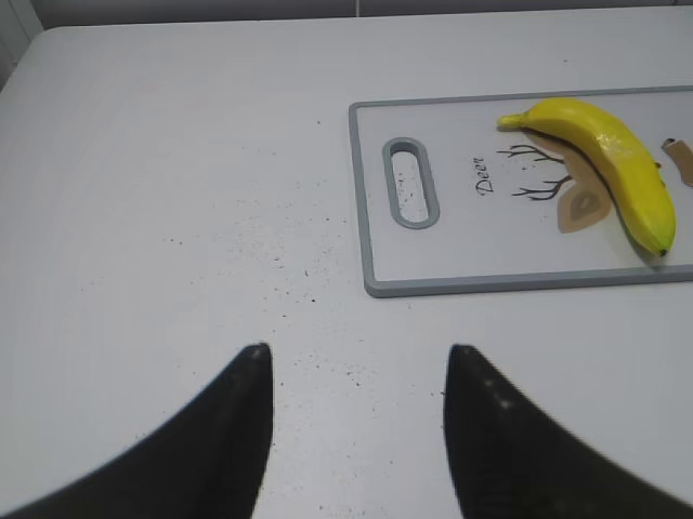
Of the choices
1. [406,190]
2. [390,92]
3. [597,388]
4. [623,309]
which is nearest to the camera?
[597,388]

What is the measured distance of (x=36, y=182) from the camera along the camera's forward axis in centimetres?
46.2

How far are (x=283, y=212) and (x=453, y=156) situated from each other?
0.157 metres

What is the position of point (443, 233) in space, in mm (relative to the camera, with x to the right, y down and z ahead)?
(73, -9, 413)

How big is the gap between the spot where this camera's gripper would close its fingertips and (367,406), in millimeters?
227

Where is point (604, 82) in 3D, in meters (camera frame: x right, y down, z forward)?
(0.254, -0.161, 0.535)

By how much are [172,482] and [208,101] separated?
501mm

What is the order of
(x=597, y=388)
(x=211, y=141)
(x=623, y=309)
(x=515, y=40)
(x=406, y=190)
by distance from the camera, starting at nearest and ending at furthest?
(x=597, y=388)
(x=623, y=309)
(x=406, y=190)
(x=211, y=141)
(x=515, y=40)

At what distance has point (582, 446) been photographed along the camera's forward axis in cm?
8.0

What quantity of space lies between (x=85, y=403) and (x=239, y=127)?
0.907ft

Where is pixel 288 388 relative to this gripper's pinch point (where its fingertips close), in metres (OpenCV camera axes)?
(-0.042, 0.061, 0.224)

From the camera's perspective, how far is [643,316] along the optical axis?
0.373 metres

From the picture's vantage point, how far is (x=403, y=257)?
0.400 m

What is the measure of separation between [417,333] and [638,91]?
1.136 ft

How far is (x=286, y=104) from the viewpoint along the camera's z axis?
1.725 feet

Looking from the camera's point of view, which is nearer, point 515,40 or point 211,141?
point 211,141

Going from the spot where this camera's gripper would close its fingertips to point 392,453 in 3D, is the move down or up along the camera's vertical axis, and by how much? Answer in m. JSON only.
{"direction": "down", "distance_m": 0.092}

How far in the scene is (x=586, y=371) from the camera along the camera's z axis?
34.8cm

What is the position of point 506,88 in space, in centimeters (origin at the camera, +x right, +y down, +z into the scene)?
(15.6, -15.6, 53.4)

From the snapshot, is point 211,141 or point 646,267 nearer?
point 646,267

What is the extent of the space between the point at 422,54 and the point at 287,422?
16.32 inches

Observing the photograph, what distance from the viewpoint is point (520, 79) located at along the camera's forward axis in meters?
0.543

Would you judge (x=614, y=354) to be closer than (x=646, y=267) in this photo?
Yes

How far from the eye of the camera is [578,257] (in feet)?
1.297

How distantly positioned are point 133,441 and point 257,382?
3.2 cm

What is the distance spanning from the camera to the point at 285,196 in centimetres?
44.8

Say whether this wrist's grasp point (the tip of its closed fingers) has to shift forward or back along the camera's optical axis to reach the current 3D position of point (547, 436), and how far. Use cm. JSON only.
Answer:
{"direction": "back", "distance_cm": 3.8}
